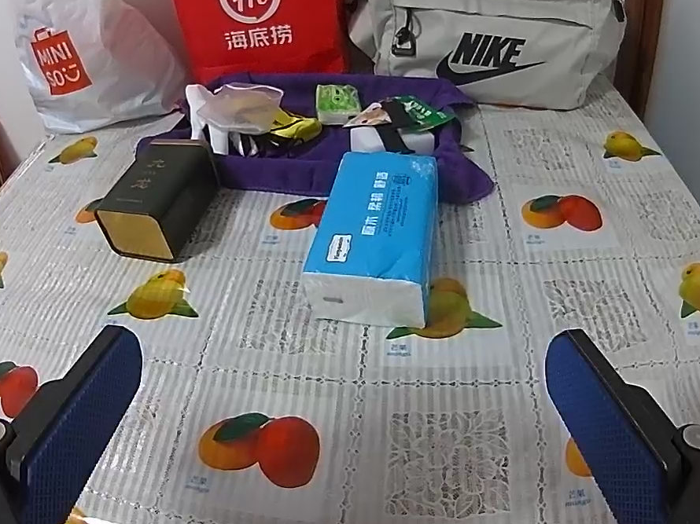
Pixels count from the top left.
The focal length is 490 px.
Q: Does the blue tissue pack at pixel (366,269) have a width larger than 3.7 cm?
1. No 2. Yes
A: 2
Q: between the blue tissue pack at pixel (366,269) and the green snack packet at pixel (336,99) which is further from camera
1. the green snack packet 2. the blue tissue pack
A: 1
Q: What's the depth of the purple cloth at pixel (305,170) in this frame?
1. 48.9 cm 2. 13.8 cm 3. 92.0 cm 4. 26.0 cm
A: 1
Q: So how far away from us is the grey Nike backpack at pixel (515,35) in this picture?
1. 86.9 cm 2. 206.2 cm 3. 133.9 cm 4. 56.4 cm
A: 4
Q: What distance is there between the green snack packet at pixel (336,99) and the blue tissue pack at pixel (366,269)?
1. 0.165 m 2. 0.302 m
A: 2
